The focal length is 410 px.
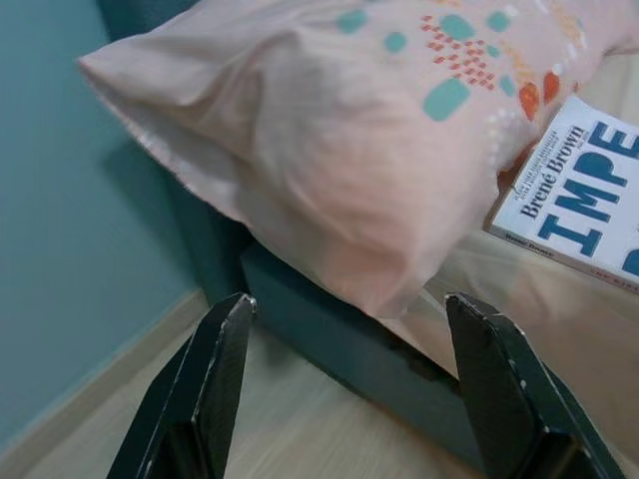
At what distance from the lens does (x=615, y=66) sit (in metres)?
0.526

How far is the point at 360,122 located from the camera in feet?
0.924

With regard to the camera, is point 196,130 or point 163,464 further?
point 196,130

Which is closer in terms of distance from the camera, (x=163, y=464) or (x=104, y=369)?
(x=163, y=464)

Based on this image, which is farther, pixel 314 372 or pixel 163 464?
pixel 314 372

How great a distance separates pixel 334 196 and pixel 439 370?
26.8 centimetres

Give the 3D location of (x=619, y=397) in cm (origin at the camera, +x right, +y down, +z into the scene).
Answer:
(23.6, 12.7, 32.2)

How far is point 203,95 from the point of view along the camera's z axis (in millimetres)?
338

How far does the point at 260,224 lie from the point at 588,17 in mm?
417

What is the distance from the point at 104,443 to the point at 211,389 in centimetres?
72.0

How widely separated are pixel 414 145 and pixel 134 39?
264mm

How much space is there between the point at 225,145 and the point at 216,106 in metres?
0.038

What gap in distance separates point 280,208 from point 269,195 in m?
0.015

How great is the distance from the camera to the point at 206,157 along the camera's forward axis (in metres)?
0.394

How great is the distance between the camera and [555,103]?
352 mm

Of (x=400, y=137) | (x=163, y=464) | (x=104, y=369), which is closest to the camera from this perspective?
(x=163, y=464)

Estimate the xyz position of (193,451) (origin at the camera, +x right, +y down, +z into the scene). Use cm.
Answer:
(-2.2, 3.7, 7.0)

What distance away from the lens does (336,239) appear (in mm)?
328

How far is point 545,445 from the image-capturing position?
0.068 metres

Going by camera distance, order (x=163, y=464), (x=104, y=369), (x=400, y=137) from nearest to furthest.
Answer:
(x=163, y=464) < (x=400, y=137) < (x=104, y=369)

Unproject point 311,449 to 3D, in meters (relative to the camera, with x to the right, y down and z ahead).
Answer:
(-0.018, 0.327, 0.629)

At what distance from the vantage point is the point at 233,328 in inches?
3.62

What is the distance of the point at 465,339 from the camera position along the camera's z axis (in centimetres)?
10.1
